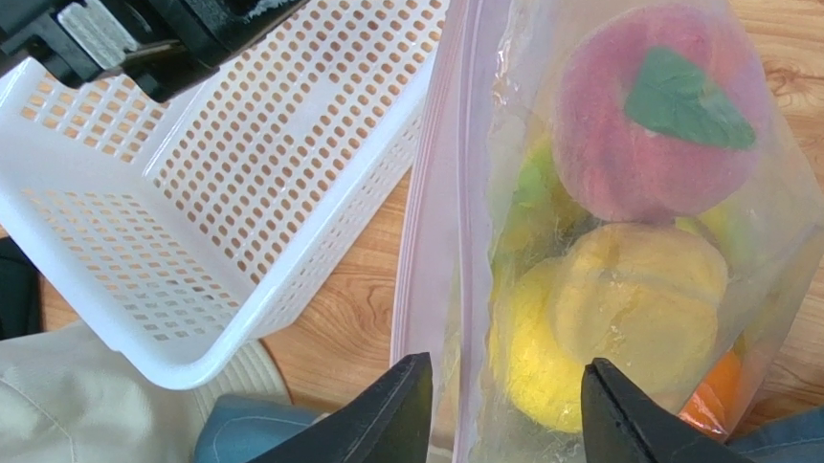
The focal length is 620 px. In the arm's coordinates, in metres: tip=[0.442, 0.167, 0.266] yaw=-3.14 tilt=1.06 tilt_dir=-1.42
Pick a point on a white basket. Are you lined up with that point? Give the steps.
White basket: pixel (188, 207)
Spot straight below the gripper: (607, 385)
Error right in the image: about -0.320 m
Error up in the image: about 0.139 m
Image right, in the arm's axes = (cos(yaw), sin(yaw)) = (cos(-3.14), sin(-3.14)) = (-1.000, -0.002)
Image up, in the arm's axes = (-sin(yaw), cos(yaw)) = (0.002, -1.000)
Move = error right * image right + error up * image up = -0.320 * (-1.000, -0.002) + 0.139 * (0.002, -1.000) = (0.320, -0.138) m
Goal = tip + move = (0.442, 0.167) + (0.320, -0.138) = (0.762, 0.029) m
Distance to move = sqrt(0.320^2 + (-0.138)^2) = 0.348 m
Lined up (within 0.02 m)? 0.348 >= 0.02, so no
